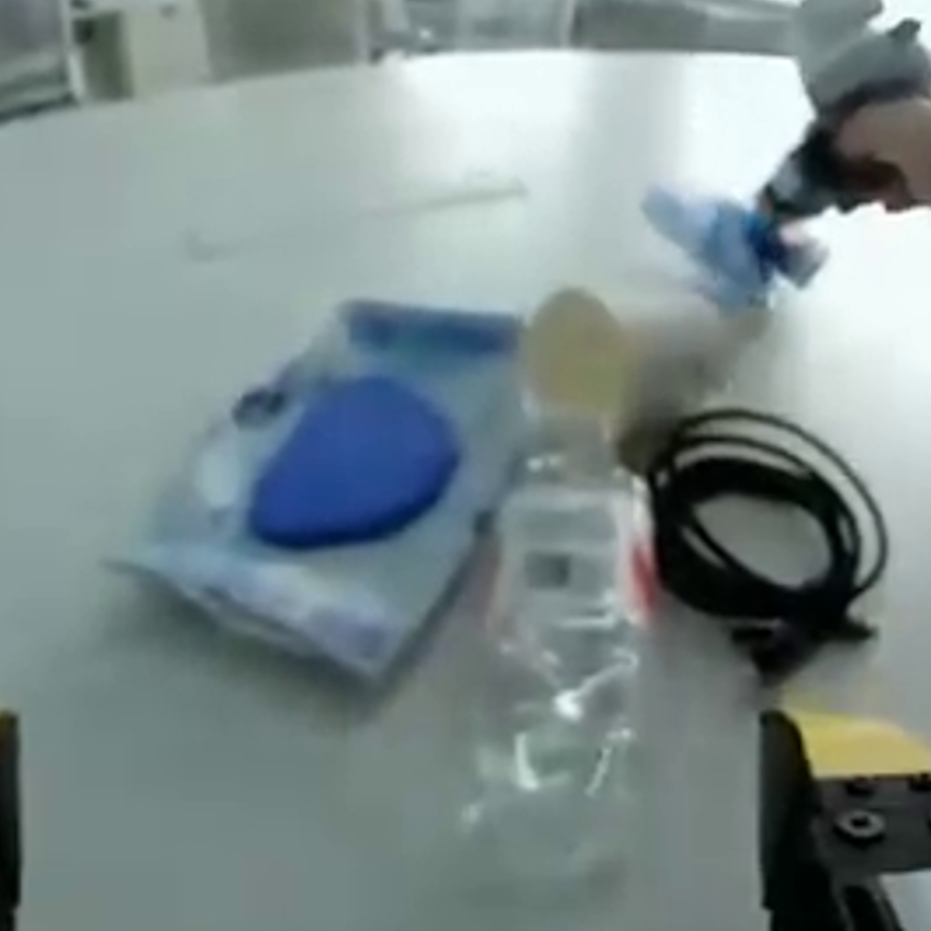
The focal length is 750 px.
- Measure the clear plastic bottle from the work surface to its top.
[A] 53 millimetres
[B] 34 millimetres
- [A] 53 millimetres
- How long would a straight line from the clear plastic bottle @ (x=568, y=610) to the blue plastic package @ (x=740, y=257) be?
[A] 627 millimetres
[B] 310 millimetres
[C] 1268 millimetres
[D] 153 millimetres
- [B] 310 millimetres
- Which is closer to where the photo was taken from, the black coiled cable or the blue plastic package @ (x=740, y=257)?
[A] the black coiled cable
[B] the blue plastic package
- [A] the black coiled cable
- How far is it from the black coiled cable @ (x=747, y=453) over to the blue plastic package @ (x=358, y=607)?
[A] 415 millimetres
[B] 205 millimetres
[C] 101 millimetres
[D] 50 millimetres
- [B] 205 millimetres
